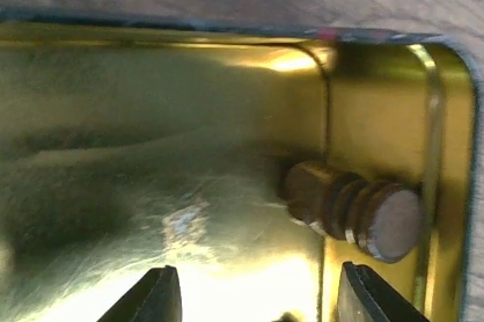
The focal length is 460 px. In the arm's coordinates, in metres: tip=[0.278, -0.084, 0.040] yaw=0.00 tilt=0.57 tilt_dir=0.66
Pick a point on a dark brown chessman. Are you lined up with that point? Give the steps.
Dark brown chessman: at (375, 216)
Going straight down, the gripper lands at: (209, 246)
Error right in the image: about 0.021 m
Error up in the image: about 0.017 m
Image right, in the arm's axes = (cos(yaw), sin(yaw)) = (cos(0.00), sin(0.00)) = (1.000, 0.000)
Image up, in the arm's axes = (-sin(yaw), cos(yaw)) = (0.000, 1.000)
Move = error right * image right + error up * image up = 0.021 * (1.000, 0.000) + 0.017 * (0.000, 1.000) = (0.021, 0.017) m
New position = tip + move = (0.278, -0.084) + (0.021, 0.017) = (0.299, -0.067) m
Length of the move = sqrt(0.021^2 + 0.017^2) = 0.027 m
Lined up (within 0.02 m)? 0.027 >= 0.02, so no
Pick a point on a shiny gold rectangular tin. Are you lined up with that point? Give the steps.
Shiny gold rectangular tin: at (70, 153)
Going straight down, the gripper lands at: (209, 246)
Error right in the image: about -0.034 m
Error up in the image: about 0.028 m
Image right, in the arm's axes = (cos(yaw), sin(yaw)) = (cos(0.00), sin(0.00)) = (1.000, 0.000)
Image up, in the arm's axes = (-sin(yaw), cos(yaw)) = (0.000, 1.000)
Move = error right * image right + error up * image up = -0.034 * (1.000, 0.000) + 0.028 * (0.000, 1.000) = (-0.034, 0.028) m
New position = tip + move = (0.278, -0.084) + (-0.034, 0.028) = (0.244, -0.056) m
Length of the move = sqrt((-0.034)^2 + 0.028^2) = 0.044 m
Lined up (within 0.02 m)? 0.044 >= 0.02, so no
